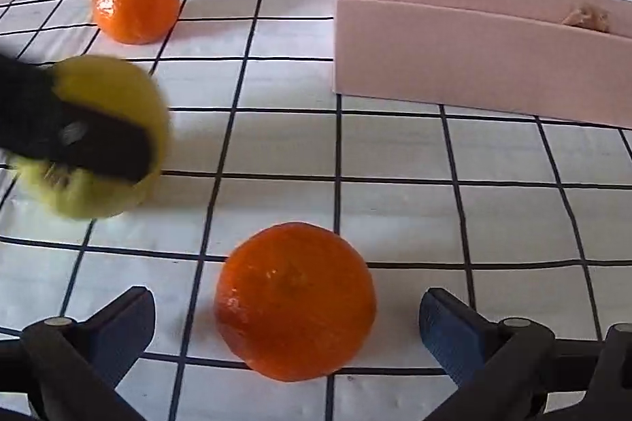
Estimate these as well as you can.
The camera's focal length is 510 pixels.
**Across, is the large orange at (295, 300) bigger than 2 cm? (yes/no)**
Yes.

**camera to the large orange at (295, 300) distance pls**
~13.0 cm.

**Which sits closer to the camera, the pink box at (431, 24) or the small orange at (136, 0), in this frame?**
The pink box.

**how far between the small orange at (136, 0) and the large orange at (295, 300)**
~18.7 cm.

